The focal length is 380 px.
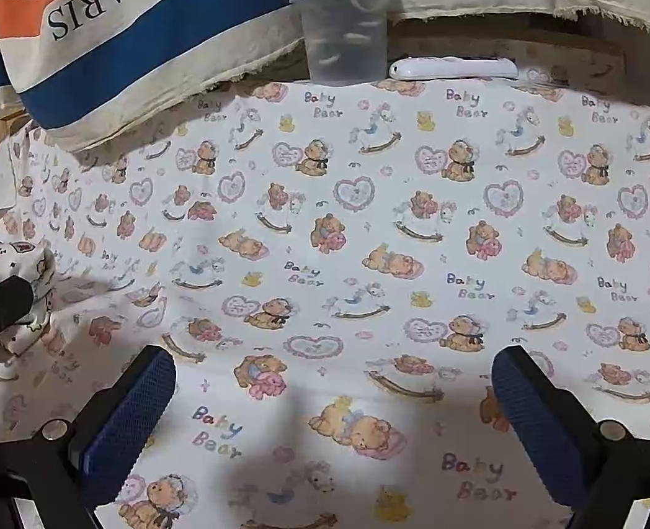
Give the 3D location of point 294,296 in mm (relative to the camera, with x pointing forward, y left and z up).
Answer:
(281, 23, -24)

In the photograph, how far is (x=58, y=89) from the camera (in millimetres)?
314

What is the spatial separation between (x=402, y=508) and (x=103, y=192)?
461 millimetres

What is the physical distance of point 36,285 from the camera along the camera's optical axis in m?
0.259

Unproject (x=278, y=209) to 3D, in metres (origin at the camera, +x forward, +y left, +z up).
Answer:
(0.340, 0.042, 0.049)

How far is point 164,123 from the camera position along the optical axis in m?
0.384

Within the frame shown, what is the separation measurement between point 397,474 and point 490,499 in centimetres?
4.5

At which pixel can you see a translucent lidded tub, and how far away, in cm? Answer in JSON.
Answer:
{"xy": [345, 27], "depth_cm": 29.3}

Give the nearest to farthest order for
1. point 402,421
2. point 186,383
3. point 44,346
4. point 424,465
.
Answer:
point 424,465, point 402,421, point 186,383, point 44,346

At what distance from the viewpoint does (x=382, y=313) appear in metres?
0.259

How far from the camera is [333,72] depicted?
320 mm

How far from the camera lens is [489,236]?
29.1cm

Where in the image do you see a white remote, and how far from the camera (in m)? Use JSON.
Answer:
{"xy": [453, 69], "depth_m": 0.309}

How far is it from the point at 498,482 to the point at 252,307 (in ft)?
0.647

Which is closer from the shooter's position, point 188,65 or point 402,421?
point 402,421

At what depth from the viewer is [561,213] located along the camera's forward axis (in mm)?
276

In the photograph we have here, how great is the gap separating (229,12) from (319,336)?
30.0 cm

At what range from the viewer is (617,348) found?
7.63 inches
